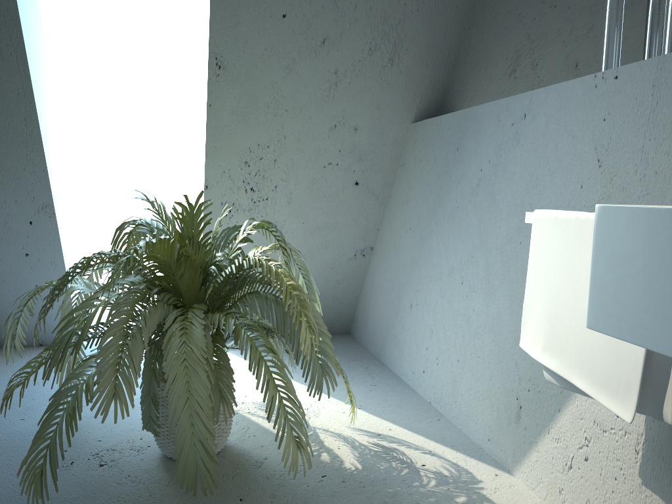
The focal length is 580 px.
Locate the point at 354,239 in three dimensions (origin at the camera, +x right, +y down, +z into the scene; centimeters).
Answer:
(10, -7, 316)

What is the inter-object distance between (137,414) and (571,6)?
2.13 m

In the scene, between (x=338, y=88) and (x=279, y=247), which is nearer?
(x=279, y=247)

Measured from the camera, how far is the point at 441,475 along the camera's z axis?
1.88 m

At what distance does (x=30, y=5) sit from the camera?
7.34 feet

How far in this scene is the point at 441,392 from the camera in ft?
7.89

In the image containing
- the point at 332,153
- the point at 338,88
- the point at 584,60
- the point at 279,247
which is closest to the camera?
the point at 584,60

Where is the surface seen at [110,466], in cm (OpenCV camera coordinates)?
(-73, 69, 188)

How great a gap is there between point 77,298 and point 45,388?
69 cm

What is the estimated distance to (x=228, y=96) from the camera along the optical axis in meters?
2.45

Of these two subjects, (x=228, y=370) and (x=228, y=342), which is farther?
(x=228, y=342)

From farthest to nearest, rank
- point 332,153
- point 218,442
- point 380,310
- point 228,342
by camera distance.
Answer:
1. point 228,342
2. point 380,310
3. point 332,153
4. point 218,442

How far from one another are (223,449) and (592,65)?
1.71 meters

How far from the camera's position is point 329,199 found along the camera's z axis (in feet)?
9.64

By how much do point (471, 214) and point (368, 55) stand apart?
828 mm

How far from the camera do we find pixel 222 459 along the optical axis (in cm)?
195

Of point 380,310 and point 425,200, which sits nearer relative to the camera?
point 425,200

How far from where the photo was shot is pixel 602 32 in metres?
1.66

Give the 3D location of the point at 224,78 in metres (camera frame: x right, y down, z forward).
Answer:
(-0.46, -0.71, 2.39)

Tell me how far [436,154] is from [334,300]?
4.29 ft

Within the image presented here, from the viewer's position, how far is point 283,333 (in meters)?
1.78

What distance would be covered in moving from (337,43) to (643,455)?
5.98 feet

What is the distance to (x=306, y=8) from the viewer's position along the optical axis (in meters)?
2.26
